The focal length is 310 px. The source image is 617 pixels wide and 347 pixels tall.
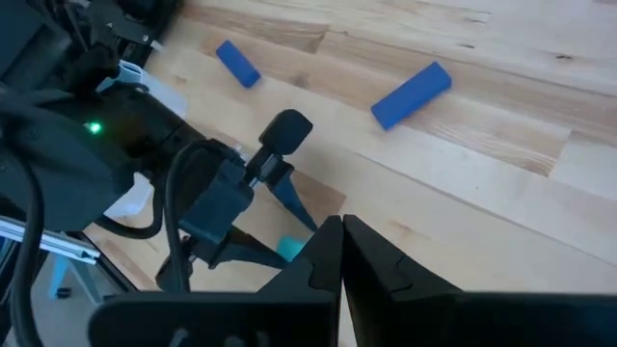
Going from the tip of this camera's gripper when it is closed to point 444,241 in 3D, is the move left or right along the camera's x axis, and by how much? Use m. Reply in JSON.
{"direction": "right", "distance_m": 0.105}

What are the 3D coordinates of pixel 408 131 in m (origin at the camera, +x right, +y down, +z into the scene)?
(0.094, -0.043, 0.306)

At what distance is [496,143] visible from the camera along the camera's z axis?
272 millimetres

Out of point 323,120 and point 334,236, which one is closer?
point 334,236

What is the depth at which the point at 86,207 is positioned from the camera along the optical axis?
183 millimetres

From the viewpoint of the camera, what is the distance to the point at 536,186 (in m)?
0.253

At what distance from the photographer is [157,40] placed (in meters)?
0.501

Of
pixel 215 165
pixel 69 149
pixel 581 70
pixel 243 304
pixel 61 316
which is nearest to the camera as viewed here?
pixel 243 304

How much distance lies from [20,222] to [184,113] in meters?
0.273

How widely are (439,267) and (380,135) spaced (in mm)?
135

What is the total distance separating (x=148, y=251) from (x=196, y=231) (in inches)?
9.55

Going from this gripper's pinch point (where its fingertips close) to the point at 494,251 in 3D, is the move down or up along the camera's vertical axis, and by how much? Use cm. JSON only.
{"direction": "down", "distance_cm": 4.4}

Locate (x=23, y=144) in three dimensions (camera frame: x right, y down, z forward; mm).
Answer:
(-156, -17, 168)

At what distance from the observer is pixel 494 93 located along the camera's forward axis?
0.281 m

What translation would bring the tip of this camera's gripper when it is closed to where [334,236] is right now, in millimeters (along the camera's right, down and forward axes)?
(-4, -2, -23)

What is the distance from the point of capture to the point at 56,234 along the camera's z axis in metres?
0.446

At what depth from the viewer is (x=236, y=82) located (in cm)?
41.1

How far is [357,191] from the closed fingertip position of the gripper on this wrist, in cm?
20.8

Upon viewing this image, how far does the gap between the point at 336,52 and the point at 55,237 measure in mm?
458

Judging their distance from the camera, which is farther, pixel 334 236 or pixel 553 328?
pixel 334 236

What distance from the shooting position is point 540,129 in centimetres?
26.0

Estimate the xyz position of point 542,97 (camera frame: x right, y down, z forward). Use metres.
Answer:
(0.197, -0.066, 0.264)

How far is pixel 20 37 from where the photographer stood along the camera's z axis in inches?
8.07

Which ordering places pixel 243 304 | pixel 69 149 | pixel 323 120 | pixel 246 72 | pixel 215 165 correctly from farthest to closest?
pixel 246 72, pixel 323 120, pixel 215 165, pixel 69 149, pixel 243 304

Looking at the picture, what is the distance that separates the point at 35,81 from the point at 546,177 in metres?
0.390

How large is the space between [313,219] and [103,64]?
221 mm

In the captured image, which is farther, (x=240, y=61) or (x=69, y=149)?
(x=240, y=61)
